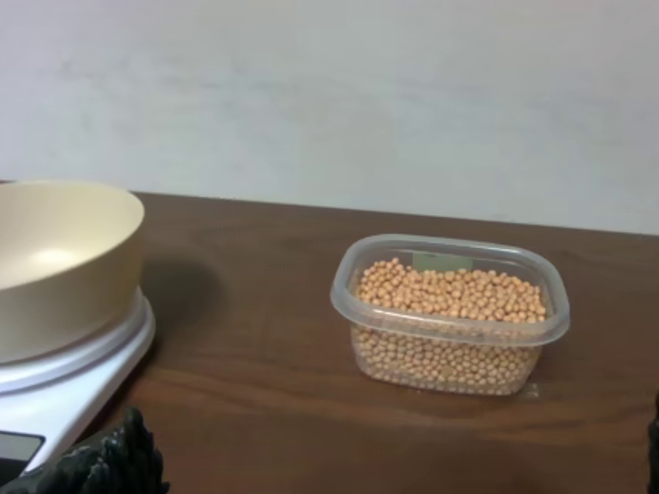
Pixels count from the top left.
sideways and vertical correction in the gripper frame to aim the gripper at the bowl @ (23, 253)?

Move the gripper 285 mm to the left and 72 mm down.

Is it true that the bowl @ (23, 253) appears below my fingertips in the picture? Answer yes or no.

No.

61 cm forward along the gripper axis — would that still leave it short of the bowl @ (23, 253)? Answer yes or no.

no

